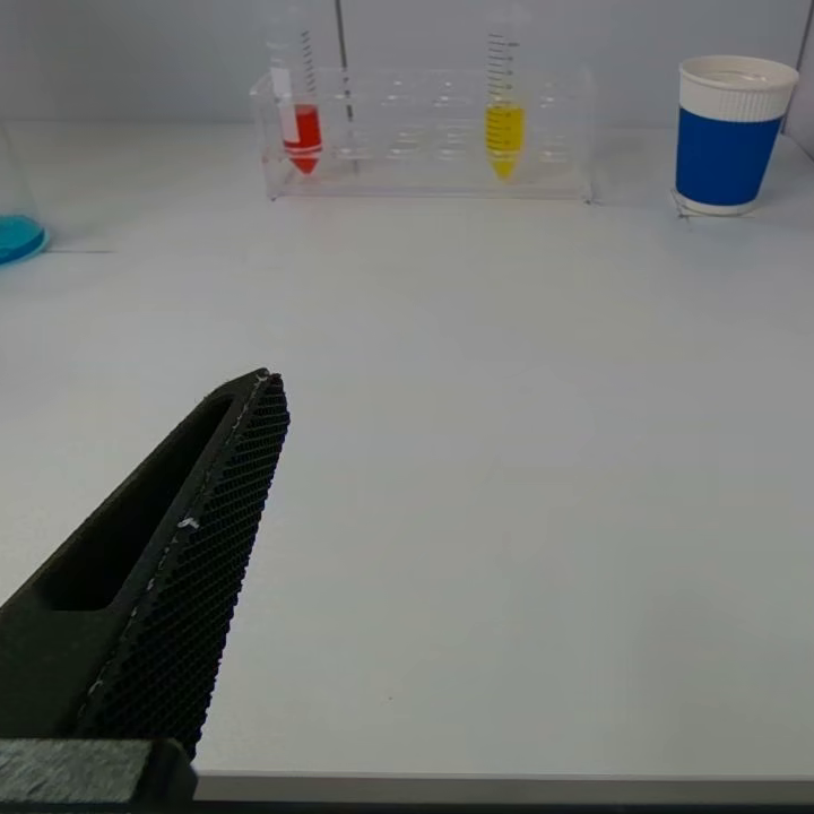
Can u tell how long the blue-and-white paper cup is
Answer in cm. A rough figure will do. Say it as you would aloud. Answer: Eleven centimetres.
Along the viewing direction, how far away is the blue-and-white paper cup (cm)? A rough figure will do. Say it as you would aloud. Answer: Forty-six centimetres.
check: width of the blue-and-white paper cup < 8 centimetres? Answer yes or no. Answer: Yes.
